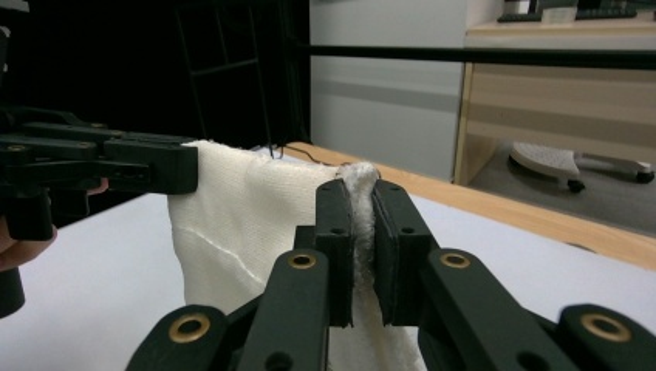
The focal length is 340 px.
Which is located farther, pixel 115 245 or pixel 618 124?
pixel 618 124

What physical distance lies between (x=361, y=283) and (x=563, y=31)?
1348 millimetres

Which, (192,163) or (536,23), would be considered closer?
(192,163)

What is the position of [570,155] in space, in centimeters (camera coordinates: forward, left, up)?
(164.8, -119.9, 14.8)

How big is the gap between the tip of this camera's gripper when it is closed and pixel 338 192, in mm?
17

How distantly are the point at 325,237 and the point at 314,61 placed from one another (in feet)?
6.018

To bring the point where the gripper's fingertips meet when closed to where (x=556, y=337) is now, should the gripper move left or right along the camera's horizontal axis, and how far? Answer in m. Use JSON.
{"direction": "right", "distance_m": 0.030}

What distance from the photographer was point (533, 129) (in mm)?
1296

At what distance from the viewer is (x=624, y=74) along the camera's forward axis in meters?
1.065

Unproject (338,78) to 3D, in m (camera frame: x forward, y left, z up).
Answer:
(1.728, -0.055, 0.552)

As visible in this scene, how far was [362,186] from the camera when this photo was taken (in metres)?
0.102

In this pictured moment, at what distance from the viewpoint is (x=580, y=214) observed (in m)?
1.417

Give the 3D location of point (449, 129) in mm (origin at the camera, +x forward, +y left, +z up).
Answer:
(1474, -536, 247)

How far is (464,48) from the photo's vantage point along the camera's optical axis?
3.336 ft

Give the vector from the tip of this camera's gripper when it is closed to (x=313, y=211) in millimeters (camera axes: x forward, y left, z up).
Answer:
(7, 14, -3)

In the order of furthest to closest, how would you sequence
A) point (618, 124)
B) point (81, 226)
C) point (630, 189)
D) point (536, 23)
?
point (630, 189) > point (536, 23) > point (618, 124) > point (81, 226)

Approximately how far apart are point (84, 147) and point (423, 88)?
58.36 inches

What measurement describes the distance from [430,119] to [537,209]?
110.9cm

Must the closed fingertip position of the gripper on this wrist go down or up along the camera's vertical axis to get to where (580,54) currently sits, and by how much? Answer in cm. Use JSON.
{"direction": "up", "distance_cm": 33.5}

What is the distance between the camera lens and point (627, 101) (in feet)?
3.559

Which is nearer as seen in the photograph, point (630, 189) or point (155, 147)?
point (155, 147)

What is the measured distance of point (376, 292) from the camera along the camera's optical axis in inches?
3.58

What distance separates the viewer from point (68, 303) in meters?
0.346

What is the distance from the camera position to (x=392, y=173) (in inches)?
23.18

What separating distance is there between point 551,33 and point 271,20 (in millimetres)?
1036

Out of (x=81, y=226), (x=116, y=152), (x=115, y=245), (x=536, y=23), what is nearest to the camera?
(x=116, y=152)

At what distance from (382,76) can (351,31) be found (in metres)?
0.251
